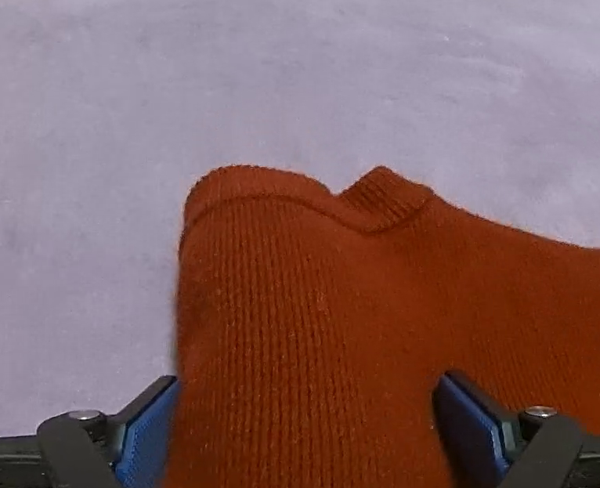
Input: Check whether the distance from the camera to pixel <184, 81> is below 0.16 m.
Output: No.
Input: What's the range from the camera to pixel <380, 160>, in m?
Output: Approximately 0.243 m.
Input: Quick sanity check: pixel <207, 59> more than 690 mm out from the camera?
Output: No.
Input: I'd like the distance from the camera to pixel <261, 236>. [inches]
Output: Roughly 6.2 in.
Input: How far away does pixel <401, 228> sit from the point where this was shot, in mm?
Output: I'd estimate 184 mm.
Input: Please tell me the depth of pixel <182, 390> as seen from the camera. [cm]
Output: I'd estimate 13.2 cm.
